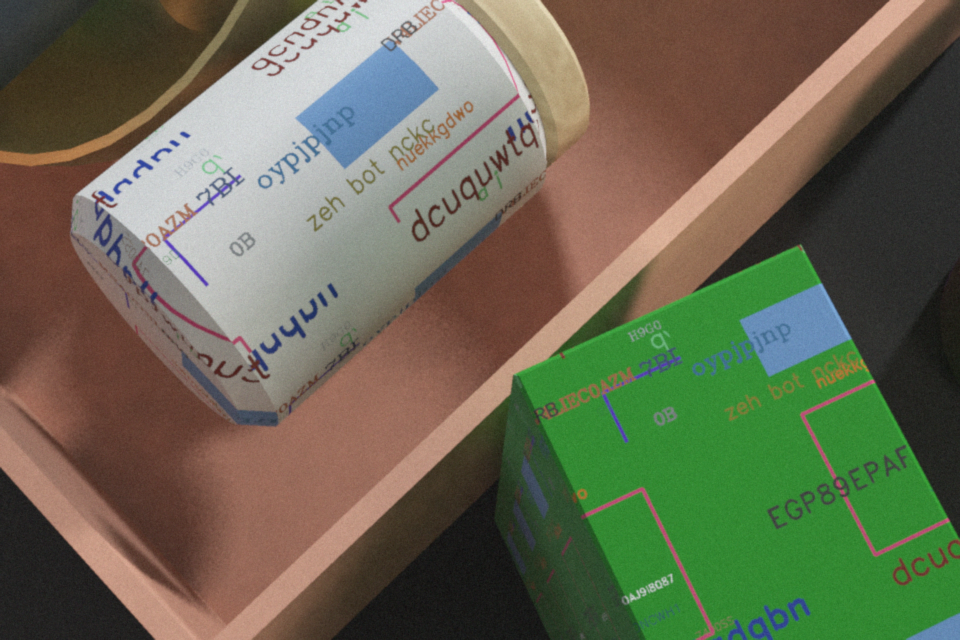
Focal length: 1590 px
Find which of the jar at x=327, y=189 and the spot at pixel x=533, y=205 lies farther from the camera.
The spot at pixel x=533, y=205.
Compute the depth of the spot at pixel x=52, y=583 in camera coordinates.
Around 463mm.
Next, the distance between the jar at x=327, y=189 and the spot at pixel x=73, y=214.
Around 61mm.
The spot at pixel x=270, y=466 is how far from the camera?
Around 469mm.
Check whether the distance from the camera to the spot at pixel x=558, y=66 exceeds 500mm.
No.
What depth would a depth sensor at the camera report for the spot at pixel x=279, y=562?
Around 462mm.
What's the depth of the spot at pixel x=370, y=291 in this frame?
Around 354mm.
